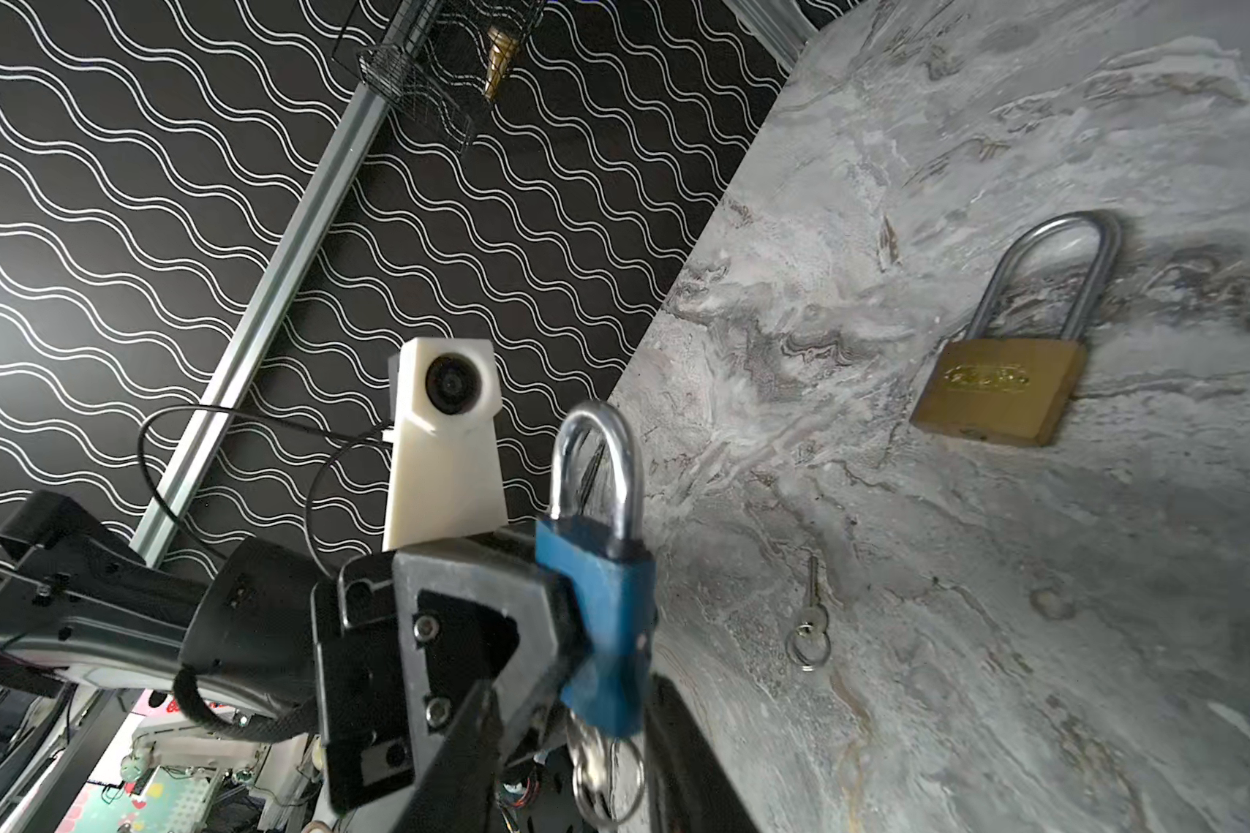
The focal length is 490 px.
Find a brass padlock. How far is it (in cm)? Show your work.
Location: (998, 388)
Endpoints: (976, 439), (1083, 211)
Span in pixels = sqrt((1083 - 976)^2 + (439 - 211)^2) = 252 px
Real span ≈ 11.7 cm
Distance from the camera = focal length * real span / span in pixels = 490 * 11.7 / 252 = 22.8 cm
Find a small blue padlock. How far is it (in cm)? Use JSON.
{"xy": [593, 553], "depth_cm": 9.8}
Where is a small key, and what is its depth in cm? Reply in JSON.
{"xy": [812, 619], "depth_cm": 26.9}
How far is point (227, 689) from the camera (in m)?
0.201
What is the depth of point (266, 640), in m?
0.202
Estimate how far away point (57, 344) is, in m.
0.501
